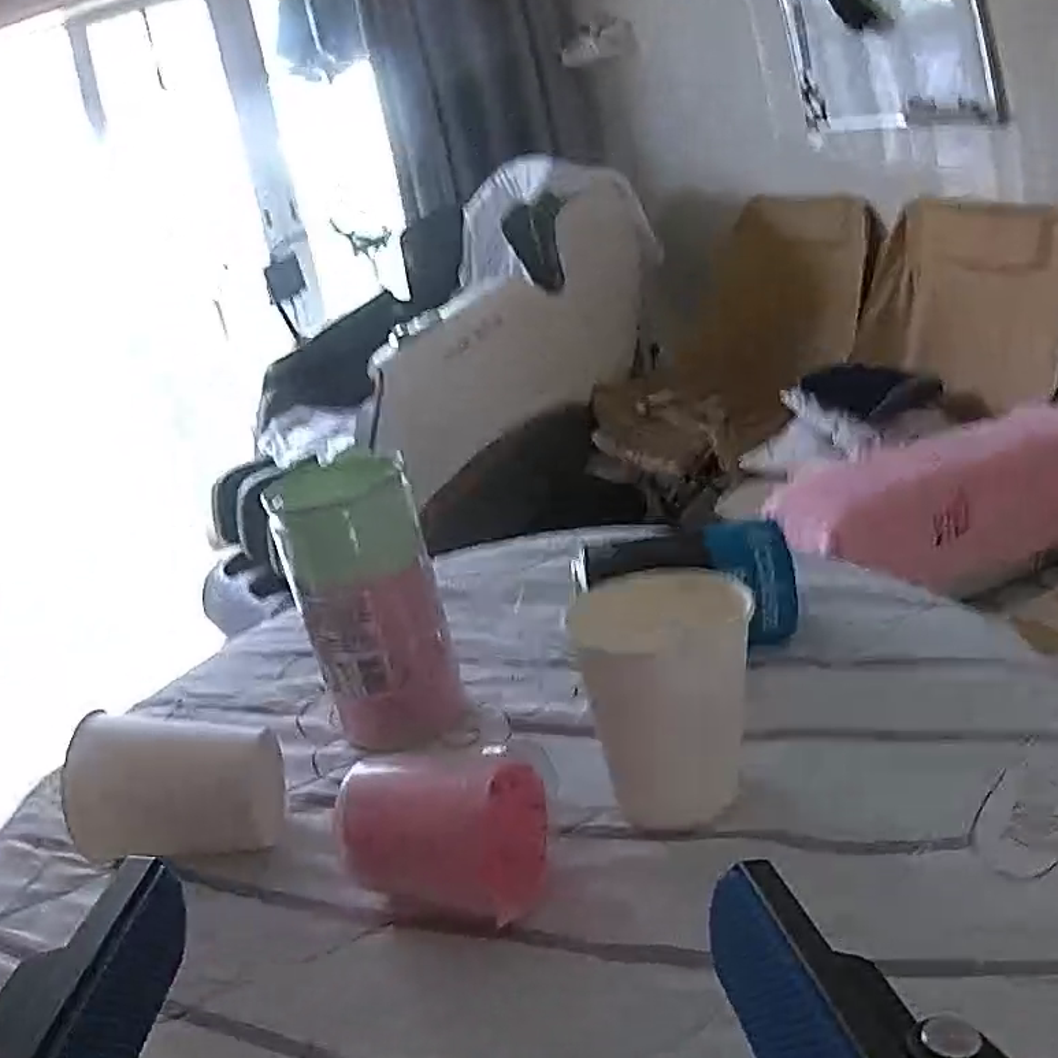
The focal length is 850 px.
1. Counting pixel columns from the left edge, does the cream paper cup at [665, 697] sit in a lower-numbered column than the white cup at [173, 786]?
no
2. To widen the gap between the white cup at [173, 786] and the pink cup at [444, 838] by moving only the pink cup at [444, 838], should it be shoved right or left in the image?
right
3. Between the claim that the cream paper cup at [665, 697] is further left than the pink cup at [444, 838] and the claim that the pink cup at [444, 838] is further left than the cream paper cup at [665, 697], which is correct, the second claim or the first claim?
the second claim
